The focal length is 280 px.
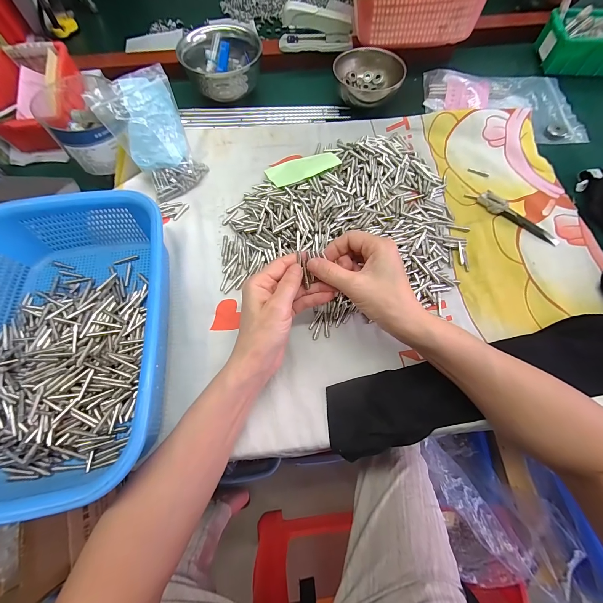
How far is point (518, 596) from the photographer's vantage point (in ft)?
2.26

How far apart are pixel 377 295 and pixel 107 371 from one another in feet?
0.89

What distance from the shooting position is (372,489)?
50.1cm

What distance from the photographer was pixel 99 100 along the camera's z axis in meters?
0.30

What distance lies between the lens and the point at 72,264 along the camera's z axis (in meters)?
0.34

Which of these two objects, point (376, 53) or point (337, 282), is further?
point (376, 53)

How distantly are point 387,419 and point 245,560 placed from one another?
2.814ft

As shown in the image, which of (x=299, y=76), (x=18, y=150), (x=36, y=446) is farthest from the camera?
(x=299, y=76)

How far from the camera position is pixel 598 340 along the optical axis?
0.949ft

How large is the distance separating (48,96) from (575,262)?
0.71 meters

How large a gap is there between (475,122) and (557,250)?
22.1 centimetres

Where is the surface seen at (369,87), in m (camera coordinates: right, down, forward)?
(0.111, -0.347, 0.456)

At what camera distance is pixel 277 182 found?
373 mm

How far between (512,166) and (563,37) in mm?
259

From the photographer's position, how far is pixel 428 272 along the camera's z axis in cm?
32.8

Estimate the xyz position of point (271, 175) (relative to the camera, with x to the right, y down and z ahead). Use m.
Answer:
(-0.041, -0.175, 0.390)

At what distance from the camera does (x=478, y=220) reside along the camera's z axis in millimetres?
368

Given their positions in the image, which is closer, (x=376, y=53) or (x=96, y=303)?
(x=96, y=303)

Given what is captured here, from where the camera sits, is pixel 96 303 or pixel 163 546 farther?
pixel 96 303

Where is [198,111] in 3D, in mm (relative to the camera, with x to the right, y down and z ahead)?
(-165, -304, 449)

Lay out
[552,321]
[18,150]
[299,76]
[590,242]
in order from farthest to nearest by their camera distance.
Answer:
1. [299,76]
2. [18,150]
3. [590,242]
4. [552,321]

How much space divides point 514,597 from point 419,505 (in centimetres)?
57.2

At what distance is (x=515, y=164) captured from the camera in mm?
406
